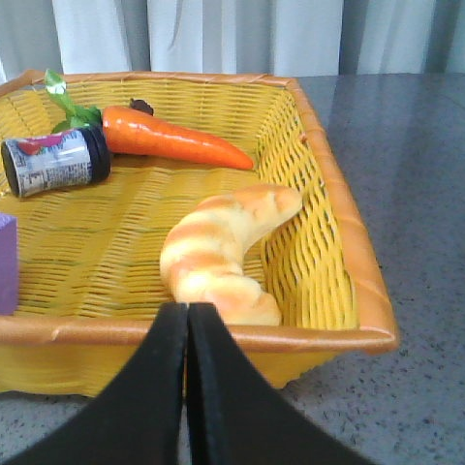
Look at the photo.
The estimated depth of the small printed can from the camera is 15 inches.
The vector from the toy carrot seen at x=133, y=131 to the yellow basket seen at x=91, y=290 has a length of 7 inches.
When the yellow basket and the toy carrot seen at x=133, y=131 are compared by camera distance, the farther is the toy carrot.
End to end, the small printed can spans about 3 inches.
